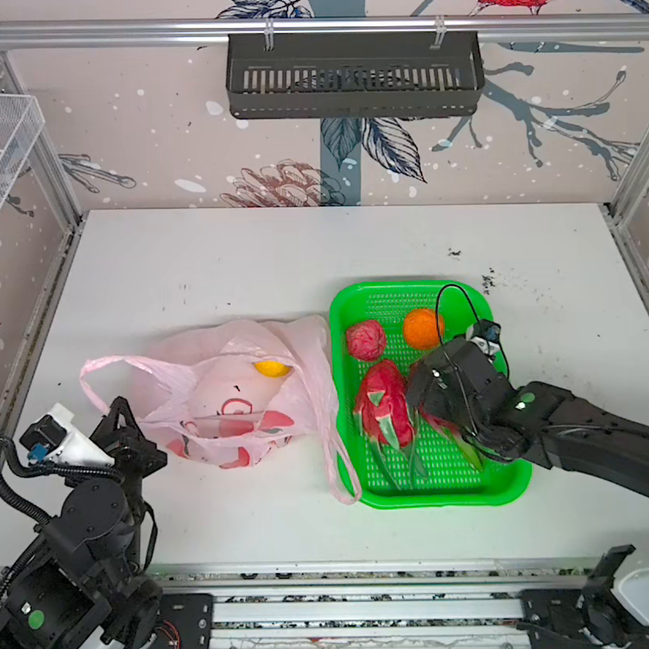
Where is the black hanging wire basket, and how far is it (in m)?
(301, 75), 1.103 m
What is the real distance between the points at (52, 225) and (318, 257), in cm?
58.6
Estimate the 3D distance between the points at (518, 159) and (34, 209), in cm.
100.2
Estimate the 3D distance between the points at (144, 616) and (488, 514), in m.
0.486
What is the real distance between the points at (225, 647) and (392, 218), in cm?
84.0
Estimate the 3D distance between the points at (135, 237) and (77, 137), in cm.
23.2
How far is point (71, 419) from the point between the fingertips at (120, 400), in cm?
10.4
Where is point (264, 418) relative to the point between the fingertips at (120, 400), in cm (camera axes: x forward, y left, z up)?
12.9, -17.0, -5.8
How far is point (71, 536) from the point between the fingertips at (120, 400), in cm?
22.7
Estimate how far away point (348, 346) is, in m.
0.973
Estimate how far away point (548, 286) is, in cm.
112.0
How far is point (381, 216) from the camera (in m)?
1.269
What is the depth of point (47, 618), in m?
0.527
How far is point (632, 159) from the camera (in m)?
1.198
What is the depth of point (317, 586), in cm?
79.9
